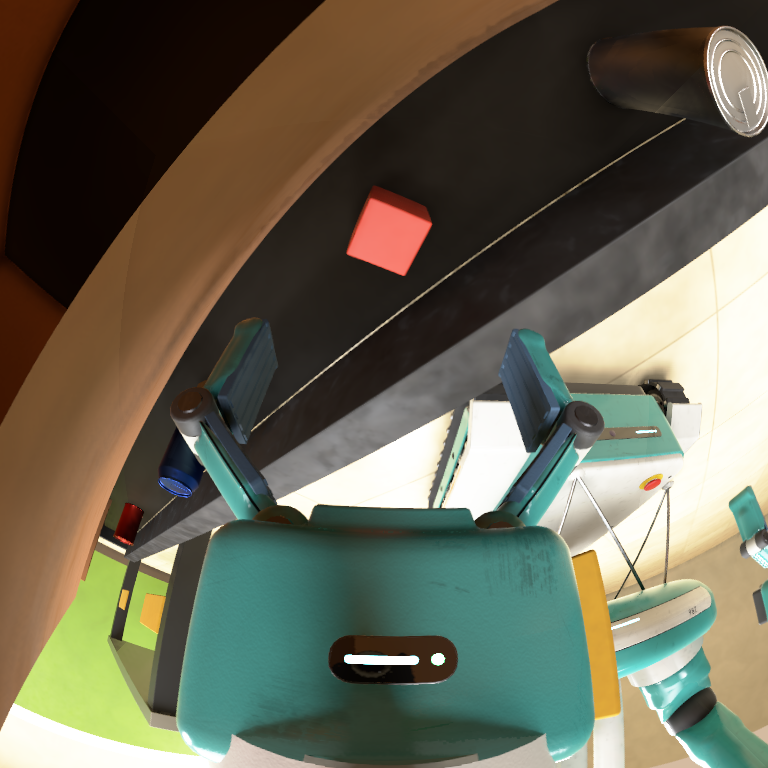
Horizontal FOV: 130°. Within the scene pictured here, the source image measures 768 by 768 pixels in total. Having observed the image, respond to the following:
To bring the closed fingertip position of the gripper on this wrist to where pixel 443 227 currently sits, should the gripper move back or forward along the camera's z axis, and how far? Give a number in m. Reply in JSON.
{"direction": "forward", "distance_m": 0.140}

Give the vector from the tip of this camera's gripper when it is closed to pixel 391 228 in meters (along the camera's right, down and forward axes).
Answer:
(0.003, -0.098, 0.095)

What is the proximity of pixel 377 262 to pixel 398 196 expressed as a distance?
0.205ft

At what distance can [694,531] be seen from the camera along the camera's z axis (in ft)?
5.437

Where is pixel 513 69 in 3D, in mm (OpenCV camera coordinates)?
(101, -246, 168)

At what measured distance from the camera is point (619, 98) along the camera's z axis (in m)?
0.150

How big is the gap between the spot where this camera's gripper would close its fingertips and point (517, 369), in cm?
5.1

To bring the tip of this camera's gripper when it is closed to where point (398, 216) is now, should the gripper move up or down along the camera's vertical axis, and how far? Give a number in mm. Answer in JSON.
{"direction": "up", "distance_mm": 105}

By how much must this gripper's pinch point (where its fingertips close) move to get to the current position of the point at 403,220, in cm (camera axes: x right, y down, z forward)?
(1.2, -10.3, 9.0)

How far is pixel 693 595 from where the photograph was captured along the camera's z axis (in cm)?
26.8

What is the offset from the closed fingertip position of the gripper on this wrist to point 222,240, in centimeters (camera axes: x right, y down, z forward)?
(-3.1, -0.9, -8.4)

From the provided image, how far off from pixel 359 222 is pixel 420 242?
0.048 meters

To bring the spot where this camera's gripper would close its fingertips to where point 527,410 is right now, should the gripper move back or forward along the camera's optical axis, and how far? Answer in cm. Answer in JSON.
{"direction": "back", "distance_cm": 2.3}

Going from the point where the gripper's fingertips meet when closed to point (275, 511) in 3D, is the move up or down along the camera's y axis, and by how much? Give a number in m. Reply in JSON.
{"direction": "down", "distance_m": 0.044}

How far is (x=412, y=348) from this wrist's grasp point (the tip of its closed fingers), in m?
0.150

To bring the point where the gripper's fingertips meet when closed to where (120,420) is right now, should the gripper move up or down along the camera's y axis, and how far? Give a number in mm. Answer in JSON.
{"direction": "down", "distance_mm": 25}

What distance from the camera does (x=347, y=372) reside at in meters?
0.350

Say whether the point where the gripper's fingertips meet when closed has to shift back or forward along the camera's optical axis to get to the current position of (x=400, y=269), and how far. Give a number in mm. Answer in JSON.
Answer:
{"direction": "forward", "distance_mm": 119}

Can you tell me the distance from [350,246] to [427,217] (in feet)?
0.206

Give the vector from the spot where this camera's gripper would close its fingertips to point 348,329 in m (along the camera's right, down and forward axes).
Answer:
(-0.040, -0.042, 0.222)
